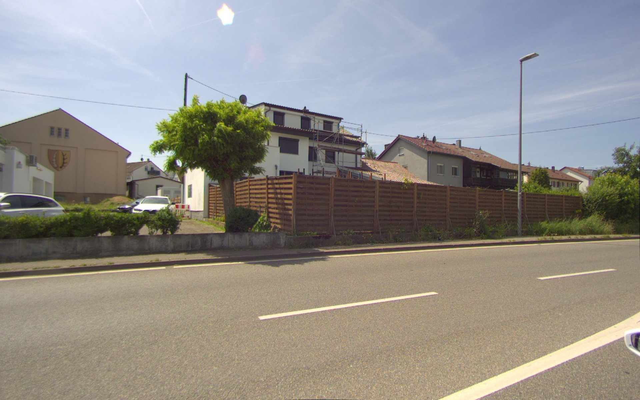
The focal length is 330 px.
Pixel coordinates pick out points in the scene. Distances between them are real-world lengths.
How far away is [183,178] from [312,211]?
18.2 m

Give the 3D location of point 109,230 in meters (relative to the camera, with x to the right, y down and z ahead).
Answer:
(-5.36, 0.68, 8.25)

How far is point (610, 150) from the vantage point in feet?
81.1

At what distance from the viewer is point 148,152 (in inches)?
353

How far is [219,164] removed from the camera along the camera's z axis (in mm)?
9913

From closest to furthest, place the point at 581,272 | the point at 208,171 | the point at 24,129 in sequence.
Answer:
the point at 581,272 < the point at 208,171 < the point at 24,129

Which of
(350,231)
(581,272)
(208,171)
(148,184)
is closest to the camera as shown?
(581,272)

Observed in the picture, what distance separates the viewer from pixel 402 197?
40.8ft

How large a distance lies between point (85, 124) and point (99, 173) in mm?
6540

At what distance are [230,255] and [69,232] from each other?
386cm

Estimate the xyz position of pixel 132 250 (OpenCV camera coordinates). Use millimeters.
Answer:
(-4790, 1169, 8256)

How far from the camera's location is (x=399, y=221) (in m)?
12.4

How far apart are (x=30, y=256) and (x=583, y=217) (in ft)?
74.7

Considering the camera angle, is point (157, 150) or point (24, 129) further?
point (24, 129)

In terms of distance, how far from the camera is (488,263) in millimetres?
8067

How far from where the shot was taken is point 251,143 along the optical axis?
9.73m

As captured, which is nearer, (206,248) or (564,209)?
(206,248)

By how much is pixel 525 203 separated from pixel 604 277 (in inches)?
423

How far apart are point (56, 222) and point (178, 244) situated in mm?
2701

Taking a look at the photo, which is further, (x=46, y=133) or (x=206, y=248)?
(x=46, y=133)

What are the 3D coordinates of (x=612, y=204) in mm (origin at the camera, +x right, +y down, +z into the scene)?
(17381, 124, 19680)

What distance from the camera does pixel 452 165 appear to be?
41813 mm

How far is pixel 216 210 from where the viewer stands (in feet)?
58.2
